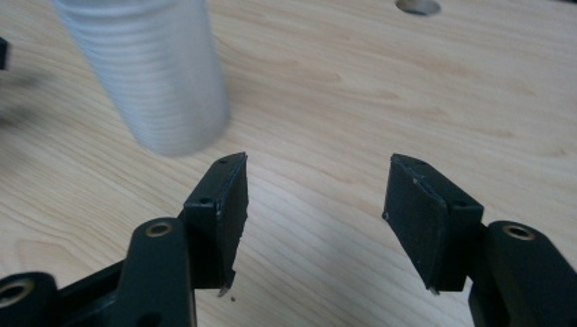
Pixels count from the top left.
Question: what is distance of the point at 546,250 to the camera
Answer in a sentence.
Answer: The depth of the point at 546,250 is 6.1 cm.

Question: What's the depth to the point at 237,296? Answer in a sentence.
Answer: From the lens, the point at 237,296 is about 14.7 cm away.

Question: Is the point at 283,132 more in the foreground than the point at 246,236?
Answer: no

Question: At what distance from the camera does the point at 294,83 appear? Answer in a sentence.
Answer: The point at 294,83 has a depth from the camera of 24.8 cm.

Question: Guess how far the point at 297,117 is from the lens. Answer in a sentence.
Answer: The distance between the lens and the point at 297,117 is 22.3 cm.

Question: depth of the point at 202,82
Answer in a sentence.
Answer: The point at 202,82 sits 17.2 cm from the camera.

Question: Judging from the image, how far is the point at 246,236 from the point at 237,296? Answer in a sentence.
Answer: The point at 246,236 and the point at 237,296 are 3.2 cm apart.

